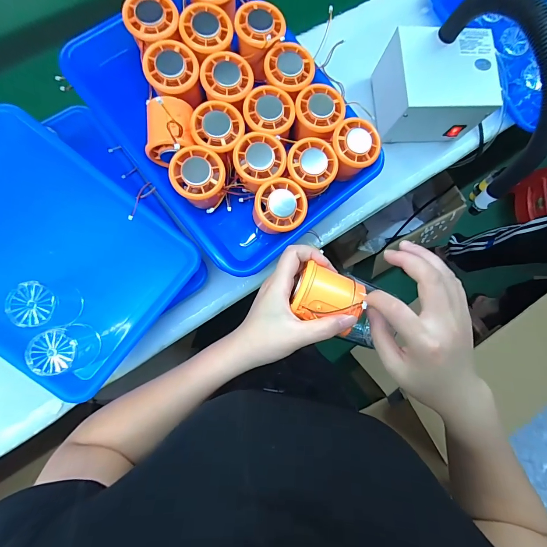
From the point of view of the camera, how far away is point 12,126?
0.432 meters

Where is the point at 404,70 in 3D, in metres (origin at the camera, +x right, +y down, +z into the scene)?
(0.195, -0.298, 0.444)

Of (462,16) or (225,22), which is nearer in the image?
(225,22)

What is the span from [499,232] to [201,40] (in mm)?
1034

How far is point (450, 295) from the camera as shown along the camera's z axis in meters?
0.218

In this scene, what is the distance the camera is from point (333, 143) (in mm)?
345

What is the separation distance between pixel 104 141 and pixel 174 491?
46.6cm

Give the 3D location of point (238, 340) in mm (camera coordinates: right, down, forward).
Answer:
(-29, 59, 271)

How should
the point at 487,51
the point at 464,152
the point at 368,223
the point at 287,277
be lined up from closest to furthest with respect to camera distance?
the point at 287,277
the point at 487,51
the point at 464,152
the point at 368,223

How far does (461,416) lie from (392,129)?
44.9cm

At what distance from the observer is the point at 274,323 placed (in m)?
0.255

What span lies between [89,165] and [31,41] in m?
0.323

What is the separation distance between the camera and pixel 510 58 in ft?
1.748

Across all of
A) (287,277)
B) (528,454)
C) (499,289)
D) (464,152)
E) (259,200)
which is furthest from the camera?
(499,289)

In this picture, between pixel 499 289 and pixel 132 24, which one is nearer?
pixel 132 24

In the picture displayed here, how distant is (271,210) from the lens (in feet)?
1.089

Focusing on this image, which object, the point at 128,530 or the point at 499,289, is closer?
the point at 128,530

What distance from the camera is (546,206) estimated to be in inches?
44.24

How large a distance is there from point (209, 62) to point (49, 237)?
335mm

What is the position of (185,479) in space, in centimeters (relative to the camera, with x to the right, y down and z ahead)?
(-5.0, 12.2, 18.3)

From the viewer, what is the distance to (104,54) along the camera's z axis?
1.301ft

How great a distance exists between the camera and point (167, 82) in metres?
0.346

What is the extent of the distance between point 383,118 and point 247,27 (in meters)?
0.272
